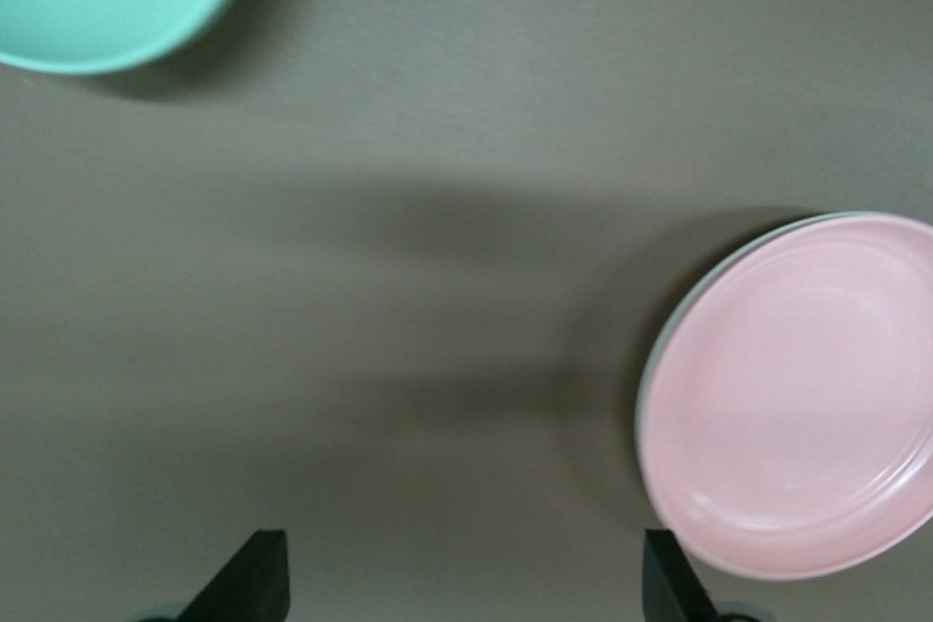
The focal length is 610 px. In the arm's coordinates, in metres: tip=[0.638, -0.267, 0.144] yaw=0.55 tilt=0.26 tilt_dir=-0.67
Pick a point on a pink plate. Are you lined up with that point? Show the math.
Pink plate: at (821, 393)
Spot straight below the gripper: (456, 344)
Error right in the image ≈ 0.190 m
Error up in the image ≈ -0.034 m
Image right, in the arm's axes = (cos(yaw), sin(yaw)) = (cos(0.55), sin(0.55)) = (0.853, 0.523)
Image up, in the arm's axes = (-sin(yaw), cos(yaw)) = (-0.523, 0.853)
Move = error right × image right + error up × image up = 0.190 × (0.853, 0.523) + (-0.034) × (-0.523, 0.853) = (0.180, 0.070) m
New position = tip + move = (0.638, -0.267) + (0.180, 0.070) = (0.818, -0.197) m
Distance to move = √(0.180² + 0.070²) = 0.193 m
Lined up (within 0.02 m)? 0.193 ≥ 0.02, so no
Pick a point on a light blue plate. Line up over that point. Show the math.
Light blue plate: at (91, 2)
Spot straight below the gripper: (456, 344)
Error right in the image ≈ -0.135 m
Error up in the image ≈ 0.154 m
Image right, in the arm's axes = (cos(yaw), sin(yaw)) = (cos(0.55), sin(0.55)) = (0.853, 0.523)
Image up, in the arm's axes = (-sin(yaw), cos(yaw)) = (-0.523, 0.853)
Move = error right × image right + error up × image up = -0.135 × (0.853, 0.523) + 0.154 × (-0.523, 0.853) = (-0.196, 0.061) m
New position = tip + move = (0.638, -0.267) + (-0.196, 0.061) = (0.442, -0.206) m
Distance to move = √((-0.196)² + 0.061²) = 0.205 m
Lined up already (within 0.02 m)? 0.205 ≥ 0.02, so no
